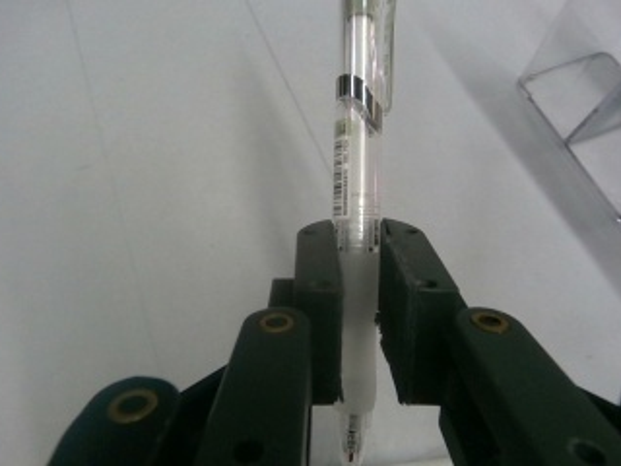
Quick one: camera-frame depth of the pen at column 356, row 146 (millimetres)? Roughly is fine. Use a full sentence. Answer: Relative to the camera, the pen at column 356, row 146 sits at a depth of 86 mm.
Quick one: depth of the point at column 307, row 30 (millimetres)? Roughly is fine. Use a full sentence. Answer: Relative to the camera, the point at column 307, row 30 sits at a depth of 223 mm.
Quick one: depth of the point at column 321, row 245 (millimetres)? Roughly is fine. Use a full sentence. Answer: Relative to the camera, the point at column 321, row 245 sits at a depth of 86 mm.
